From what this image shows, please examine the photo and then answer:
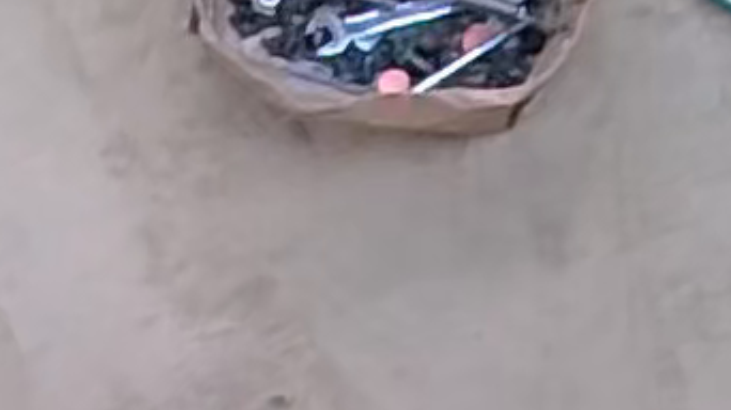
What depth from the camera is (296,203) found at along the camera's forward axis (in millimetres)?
857

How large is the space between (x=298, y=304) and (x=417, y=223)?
86mm

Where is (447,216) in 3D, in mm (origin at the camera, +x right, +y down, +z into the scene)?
(47, 7, 849)

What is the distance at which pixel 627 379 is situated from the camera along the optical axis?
0.859 m

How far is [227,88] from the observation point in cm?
85.2

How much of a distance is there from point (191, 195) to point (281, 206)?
0.054 m

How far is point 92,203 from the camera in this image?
0.867m

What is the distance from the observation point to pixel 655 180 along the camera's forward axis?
850 millimetres

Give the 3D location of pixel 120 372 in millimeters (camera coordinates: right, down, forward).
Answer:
(-145, 100, 870)

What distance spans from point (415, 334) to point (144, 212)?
0.175m

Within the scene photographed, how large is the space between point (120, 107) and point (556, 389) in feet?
0.998

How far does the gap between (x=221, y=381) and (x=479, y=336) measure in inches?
6.10

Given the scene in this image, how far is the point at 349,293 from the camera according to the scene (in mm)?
861

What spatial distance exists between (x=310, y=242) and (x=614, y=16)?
21.8cm

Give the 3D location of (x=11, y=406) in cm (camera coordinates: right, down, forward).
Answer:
(-21.2, 12.1, 87.6)

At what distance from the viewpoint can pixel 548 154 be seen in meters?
0.844

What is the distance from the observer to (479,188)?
845 millimetres

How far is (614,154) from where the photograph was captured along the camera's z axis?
33.38 inches
